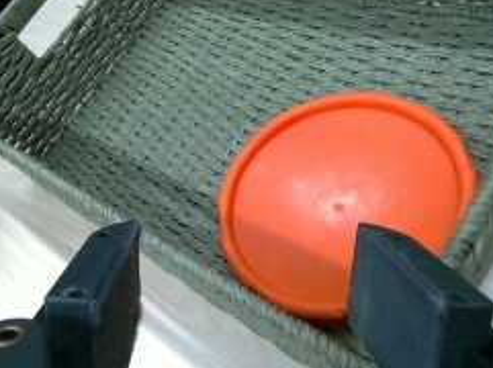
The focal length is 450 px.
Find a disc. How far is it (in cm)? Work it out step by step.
Pixel: (346, 199)
Opposite edges: (234, 269), (447, 124)
Apparent size = √((447 - 234)² + (269 - 124)²) = 258 px
Physical size ≈ 14.9 cm
Depth = focal length × physical size / apparent size = 450 × 14.9 / 258 = 26.0 cm
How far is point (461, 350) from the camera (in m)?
0.071
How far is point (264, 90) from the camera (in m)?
0.356
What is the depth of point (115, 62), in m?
0.459
